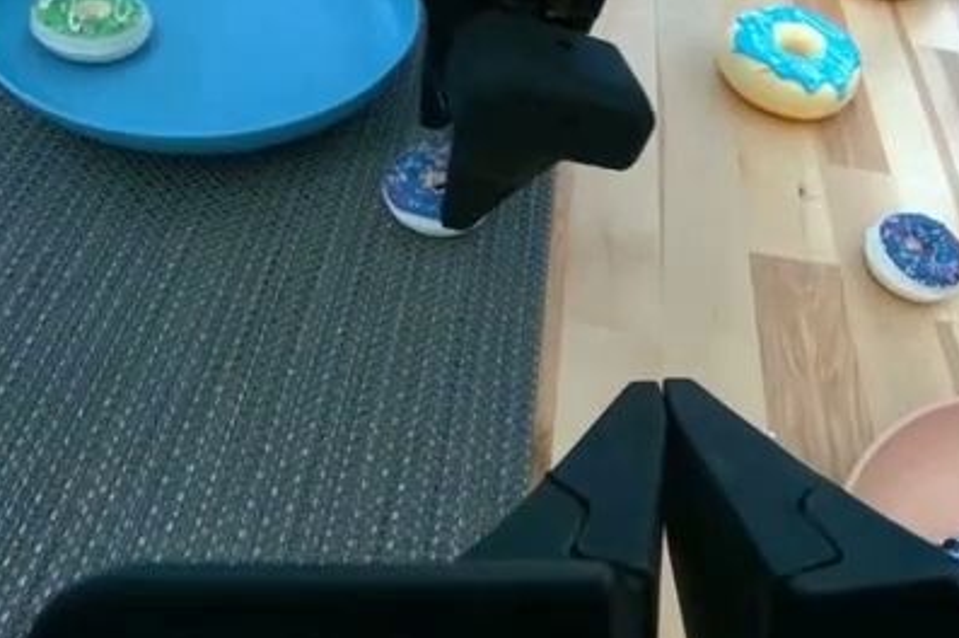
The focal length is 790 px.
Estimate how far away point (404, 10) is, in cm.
40.8
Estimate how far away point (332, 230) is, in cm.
34.2
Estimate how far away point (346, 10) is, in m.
0.423
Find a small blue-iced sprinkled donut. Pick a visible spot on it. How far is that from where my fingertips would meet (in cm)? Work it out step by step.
Where the fingertips would meet: pixel (667, 420), depth ≈ 11.0 cm
Small blue-iced sprinkled donut: pixel (791, 59), depth ≈ 44.5 cm
Ahead = object depth - fingertip depth = 44.5 - 11.0 = 33.5 cm
Right of the fingertips ≈ 10.2 cm
Down from the fingertips ≈ -14.7 cm
Straight-line distance = sqrt(ahead^2 + right^2 + down^2) = sqrt(33.5^2 + 10.2^2 + (-14.7)^2) = 38.0 cm
